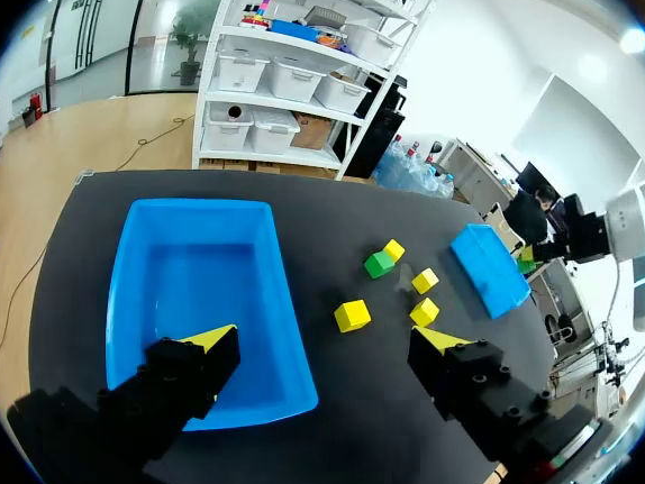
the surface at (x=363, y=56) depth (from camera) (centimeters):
109.2
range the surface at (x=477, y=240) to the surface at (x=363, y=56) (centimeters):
129.1
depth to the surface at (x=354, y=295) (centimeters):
32.6
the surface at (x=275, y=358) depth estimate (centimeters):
22.5
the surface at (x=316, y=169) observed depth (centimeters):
184.3
